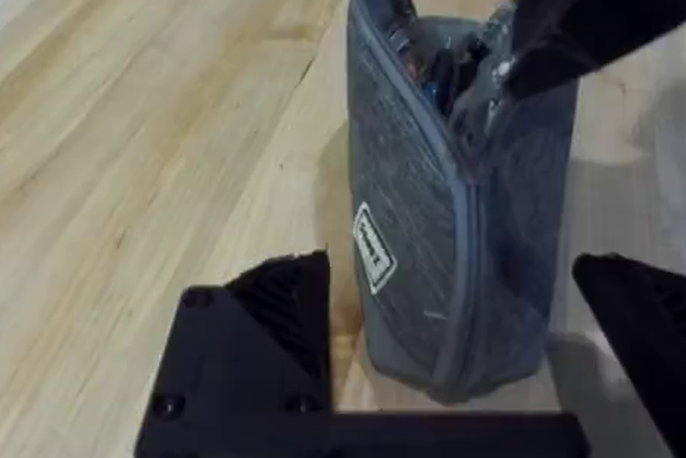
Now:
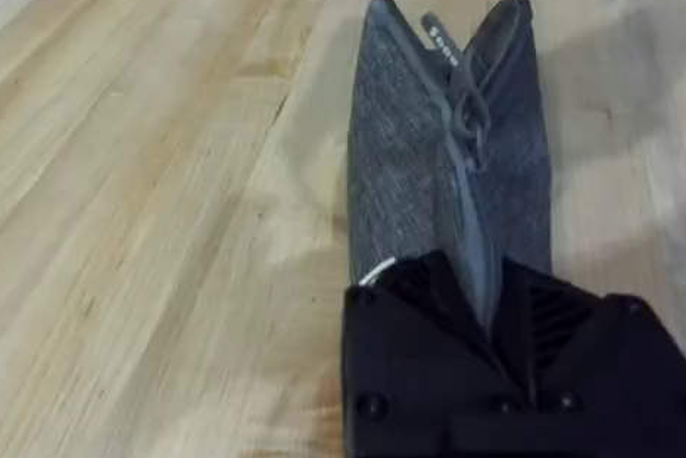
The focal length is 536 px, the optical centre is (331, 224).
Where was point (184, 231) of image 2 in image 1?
[211, 176]
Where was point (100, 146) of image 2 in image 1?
[137, 97]
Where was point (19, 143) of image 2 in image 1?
[63, 91]
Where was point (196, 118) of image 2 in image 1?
[227, 75]
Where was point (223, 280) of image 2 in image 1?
[244, 221]
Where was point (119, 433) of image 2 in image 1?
[145, 346]
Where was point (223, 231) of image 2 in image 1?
[246, 178]
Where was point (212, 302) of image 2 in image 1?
[233, 240]
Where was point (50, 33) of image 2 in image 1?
out of view
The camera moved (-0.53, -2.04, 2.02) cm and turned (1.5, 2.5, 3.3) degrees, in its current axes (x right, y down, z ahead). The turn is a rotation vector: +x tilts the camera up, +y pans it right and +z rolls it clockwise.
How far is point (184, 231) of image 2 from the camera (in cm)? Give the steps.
Same point in image 1: (211, 176)
Lens distortion: small
Without the rotation = (211, 176) rotated by (-1.5, -2.5, -3.3) degrees = (184, 197)
Disparity in y = 197 − 231 = -34 px
Pixels from centre = 197 − 224 = -27 px
Depth = (focal length × move down − pixels from centre × move ahead) / disparity = (536 × (-2.04) − (-27) × 2.02) / (-34) = (-1093.44 − (-54.54)) / (-34) = -1038.9 / (-34) = 30.6 cm
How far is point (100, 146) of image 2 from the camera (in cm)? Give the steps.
Same point in image 1: (137, 97)
Lens distortion: small
Without the rotation = (137, 97) rotated by (-1.5, -2.5, -3.3) degrees = (105, 122)
Disparity in y = 122 − 146 = -24 px
Pixels from centre = 122 − 224 = -102 px
Depth = (focal length × move down − pixels from centre × move ahead) / disparity = (536 × (-2.04) − (-102) × 2.02) / (-24) = (-1093.44 − (-206.04)) / (-24) = -887.4 / (-24) = 37.0 cm
